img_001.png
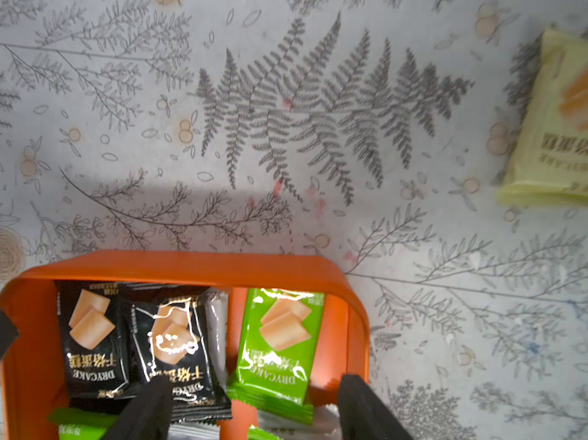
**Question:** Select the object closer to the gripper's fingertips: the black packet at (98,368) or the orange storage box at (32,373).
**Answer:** the black packet

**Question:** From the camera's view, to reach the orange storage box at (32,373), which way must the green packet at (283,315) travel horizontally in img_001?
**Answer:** left

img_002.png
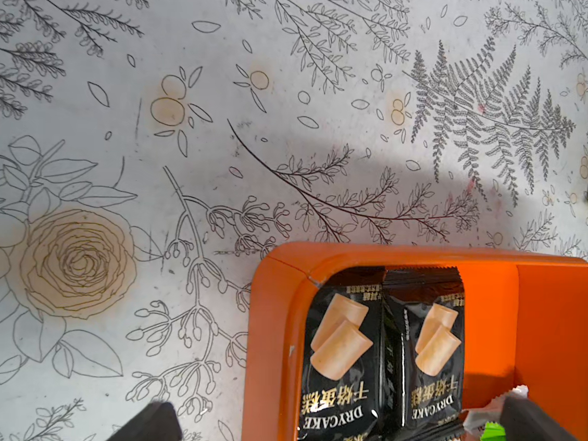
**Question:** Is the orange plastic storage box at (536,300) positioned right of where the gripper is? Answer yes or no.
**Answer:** yes

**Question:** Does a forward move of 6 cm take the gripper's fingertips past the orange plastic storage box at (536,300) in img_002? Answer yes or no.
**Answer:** no

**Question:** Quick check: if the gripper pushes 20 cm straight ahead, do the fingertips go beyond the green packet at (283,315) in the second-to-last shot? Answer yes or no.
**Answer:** yes

